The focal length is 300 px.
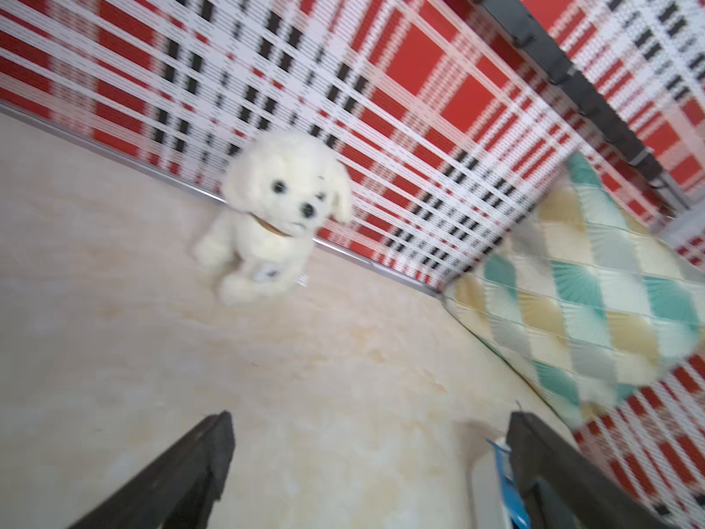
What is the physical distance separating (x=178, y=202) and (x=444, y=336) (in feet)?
1.80

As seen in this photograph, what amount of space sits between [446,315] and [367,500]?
0.42 metres

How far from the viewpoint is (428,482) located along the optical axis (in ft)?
1.29

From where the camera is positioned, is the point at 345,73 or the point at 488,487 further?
the point at 345,73

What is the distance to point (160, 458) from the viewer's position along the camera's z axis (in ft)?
0.26

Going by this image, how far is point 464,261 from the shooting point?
2.450 feet

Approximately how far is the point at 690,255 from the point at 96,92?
1.16m

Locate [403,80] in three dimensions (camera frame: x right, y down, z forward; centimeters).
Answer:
(8.3, -27.5, 46.8)

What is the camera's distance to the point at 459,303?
2.221 ft

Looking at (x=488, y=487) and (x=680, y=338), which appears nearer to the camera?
(x=488, y=487)

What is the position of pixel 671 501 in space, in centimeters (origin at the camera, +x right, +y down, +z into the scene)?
(60.0, 41.8, 52.6)

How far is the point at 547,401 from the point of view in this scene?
0.65 m

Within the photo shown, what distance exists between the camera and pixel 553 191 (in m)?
0.57

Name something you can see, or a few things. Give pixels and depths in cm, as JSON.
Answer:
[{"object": "box", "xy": [486, 485], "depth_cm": 38.5}]

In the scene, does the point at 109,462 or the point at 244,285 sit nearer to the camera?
the point at 109,462

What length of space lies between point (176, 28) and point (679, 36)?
29.38 inches

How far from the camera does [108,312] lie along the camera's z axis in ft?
1.10

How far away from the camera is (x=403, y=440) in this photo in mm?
417
